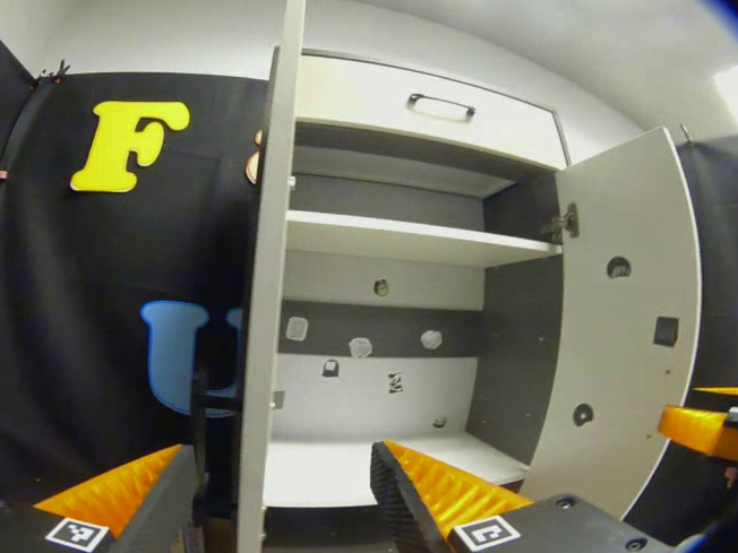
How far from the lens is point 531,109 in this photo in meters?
0.268

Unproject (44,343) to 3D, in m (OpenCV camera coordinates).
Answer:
(-0.350, 0.087, 0.274)

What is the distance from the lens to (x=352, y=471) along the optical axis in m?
0.257

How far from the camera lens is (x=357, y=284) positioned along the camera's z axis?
0.350 m

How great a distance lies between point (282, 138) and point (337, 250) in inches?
8.70

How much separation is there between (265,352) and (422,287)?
0.300 meters

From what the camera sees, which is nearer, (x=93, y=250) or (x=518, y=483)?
(x=518, y=483)

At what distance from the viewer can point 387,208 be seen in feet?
1.109

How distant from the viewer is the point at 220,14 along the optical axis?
45.1cm

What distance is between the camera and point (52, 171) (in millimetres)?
291

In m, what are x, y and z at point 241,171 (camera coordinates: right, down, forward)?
(-0.143, -0.141, 0.386)

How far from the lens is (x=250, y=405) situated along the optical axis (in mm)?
80

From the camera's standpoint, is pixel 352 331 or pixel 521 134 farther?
pixel 352 331

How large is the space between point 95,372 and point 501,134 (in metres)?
0.472

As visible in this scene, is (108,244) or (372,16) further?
(372,16)

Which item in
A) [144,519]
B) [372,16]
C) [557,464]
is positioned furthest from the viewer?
[372,16]

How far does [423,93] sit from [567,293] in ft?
0.651

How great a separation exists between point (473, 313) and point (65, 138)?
544 mm

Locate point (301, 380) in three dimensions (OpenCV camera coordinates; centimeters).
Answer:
(-6.1, 11.3, 32.7)

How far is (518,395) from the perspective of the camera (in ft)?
0.977

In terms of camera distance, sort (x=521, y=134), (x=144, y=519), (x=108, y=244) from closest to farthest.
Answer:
1. (x=144, y=519)
2. (x=521, y=134)
3. (x=108, y=244)

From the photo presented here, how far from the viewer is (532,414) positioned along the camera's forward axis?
0.270 m

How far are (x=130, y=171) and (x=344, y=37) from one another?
505mm
